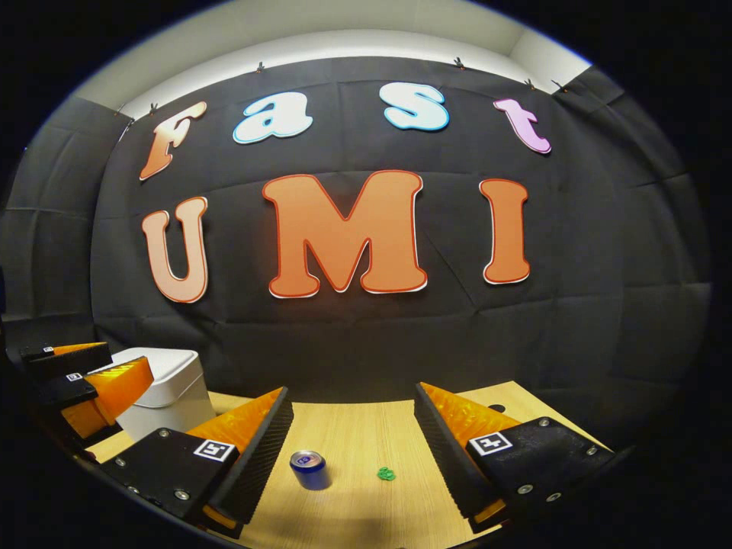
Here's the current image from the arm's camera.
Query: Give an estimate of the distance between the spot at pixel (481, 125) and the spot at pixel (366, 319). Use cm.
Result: approx. 103.7 cm
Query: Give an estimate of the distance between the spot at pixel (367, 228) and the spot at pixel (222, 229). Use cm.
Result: approx. 51.5 cm
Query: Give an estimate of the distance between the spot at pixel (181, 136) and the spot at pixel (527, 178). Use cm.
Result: approx. 156.3 cm
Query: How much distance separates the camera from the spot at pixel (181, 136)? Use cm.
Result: approx. 70.9 cm
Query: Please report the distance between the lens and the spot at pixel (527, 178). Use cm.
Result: approx. 82.6 cm
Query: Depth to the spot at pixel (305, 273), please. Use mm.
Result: approx. 775 mm
